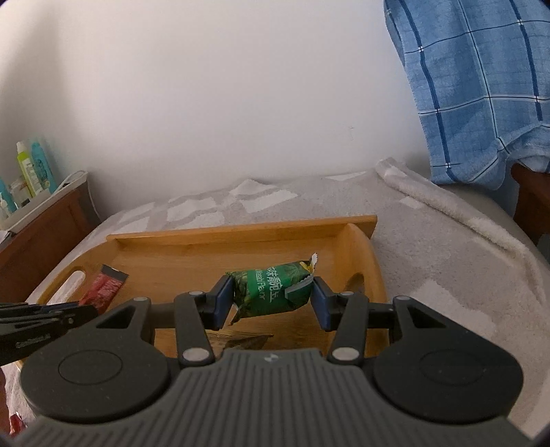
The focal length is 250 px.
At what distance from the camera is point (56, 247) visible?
467 mm

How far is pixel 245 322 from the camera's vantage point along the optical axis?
0.175 meters

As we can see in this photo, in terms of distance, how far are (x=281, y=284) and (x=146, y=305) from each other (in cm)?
6.8

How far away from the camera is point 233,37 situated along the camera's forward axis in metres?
0.380

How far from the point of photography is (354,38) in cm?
34.0

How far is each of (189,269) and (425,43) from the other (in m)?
0.448

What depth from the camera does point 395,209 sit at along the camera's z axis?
29.4cm

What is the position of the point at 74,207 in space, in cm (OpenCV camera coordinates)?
(-52.5, -3.2, 52.9)

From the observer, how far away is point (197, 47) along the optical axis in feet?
1.307

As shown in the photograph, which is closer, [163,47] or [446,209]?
[446,209]

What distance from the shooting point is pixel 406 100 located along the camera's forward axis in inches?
14.80

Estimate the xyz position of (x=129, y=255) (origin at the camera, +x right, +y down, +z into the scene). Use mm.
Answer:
(-196, 50, 309)

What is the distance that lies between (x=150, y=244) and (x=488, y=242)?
1.316ft

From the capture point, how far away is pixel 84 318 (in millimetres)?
160

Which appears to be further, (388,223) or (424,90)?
(424,90)

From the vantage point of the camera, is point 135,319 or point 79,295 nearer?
point 135,319

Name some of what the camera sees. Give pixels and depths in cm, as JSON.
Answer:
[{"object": "green snack packet", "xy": [273, 291], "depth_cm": 12.5}]

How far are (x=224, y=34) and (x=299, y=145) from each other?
263 mm
